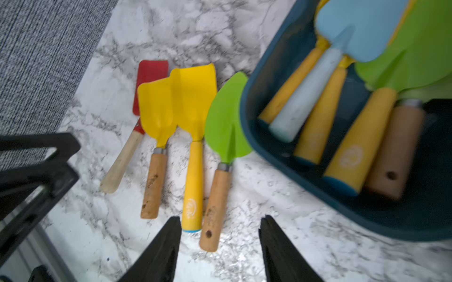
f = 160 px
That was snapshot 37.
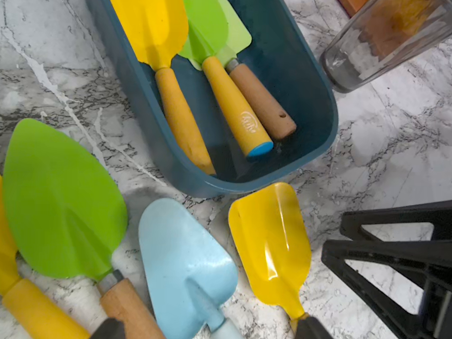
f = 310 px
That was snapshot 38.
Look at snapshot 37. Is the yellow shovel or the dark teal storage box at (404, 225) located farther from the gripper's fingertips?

The yellow shovel

